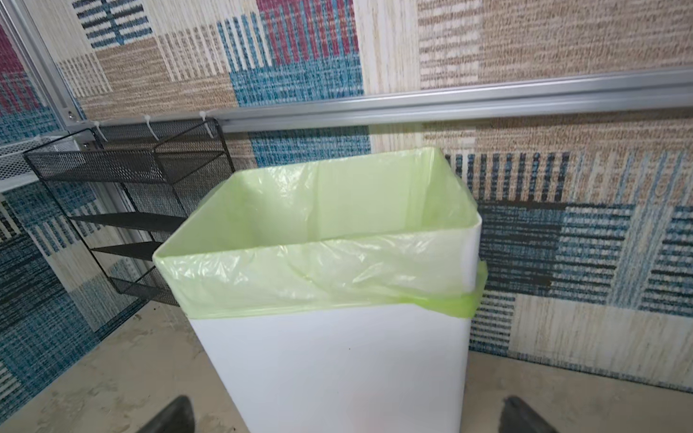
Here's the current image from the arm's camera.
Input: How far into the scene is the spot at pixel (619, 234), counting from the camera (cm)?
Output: approx. 39.1 centimetres
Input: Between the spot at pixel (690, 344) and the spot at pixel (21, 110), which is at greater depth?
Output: the spot at pixel (21, 110)
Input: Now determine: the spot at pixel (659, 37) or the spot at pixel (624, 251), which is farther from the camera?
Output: the spot at pixel (624, 251)
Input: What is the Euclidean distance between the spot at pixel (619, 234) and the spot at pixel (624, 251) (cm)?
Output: approx. 2.4 centimetres
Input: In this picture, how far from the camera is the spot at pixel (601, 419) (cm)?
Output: approx. 40.2 centimetres
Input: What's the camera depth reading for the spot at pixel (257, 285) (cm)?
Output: approx. 27.2 centimetres
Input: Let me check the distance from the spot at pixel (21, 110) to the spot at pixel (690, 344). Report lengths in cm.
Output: approx. 113.4 centimetres
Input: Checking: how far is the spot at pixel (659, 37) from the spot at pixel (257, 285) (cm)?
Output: approx. 42.4 centimetres
